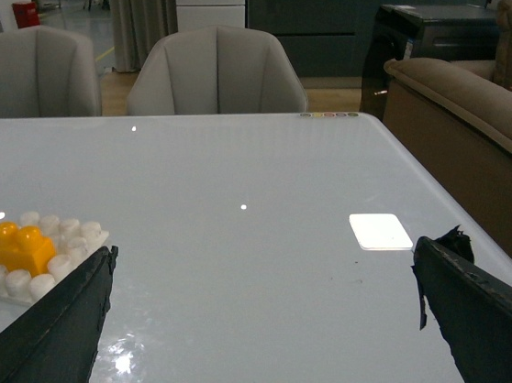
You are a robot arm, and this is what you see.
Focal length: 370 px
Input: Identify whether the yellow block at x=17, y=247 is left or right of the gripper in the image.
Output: left
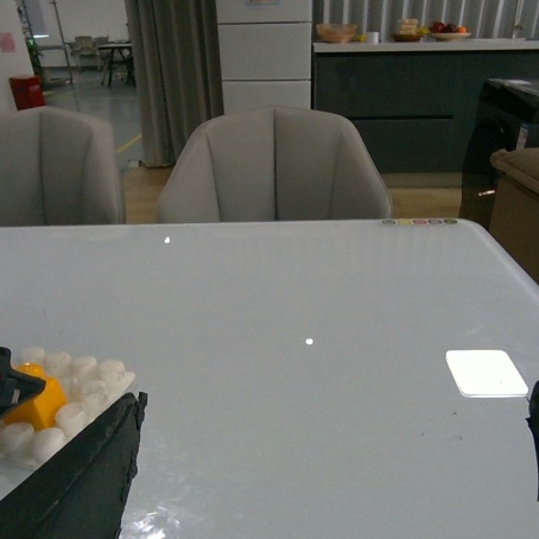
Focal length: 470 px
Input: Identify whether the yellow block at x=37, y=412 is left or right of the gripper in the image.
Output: left
